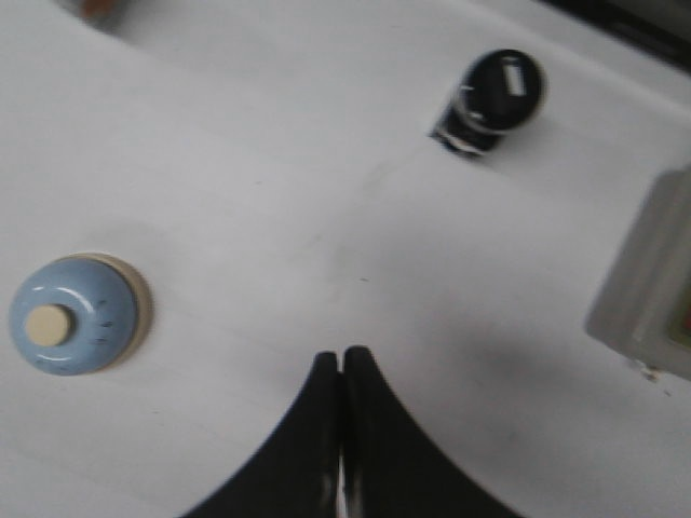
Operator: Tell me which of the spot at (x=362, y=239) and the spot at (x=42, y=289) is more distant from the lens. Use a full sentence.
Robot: Depth comparison of the spot at (x=362, y=239) and the spot at (x=42, y=289): the farther is the spot at (x=362, y=239).
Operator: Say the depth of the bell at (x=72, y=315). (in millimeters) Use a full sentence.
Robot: The distance between the lens and the bell at (x=72, y=315) is 249 millimetres.
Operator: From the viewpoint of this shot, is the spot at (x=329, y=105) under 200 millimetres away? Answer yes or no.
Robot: no
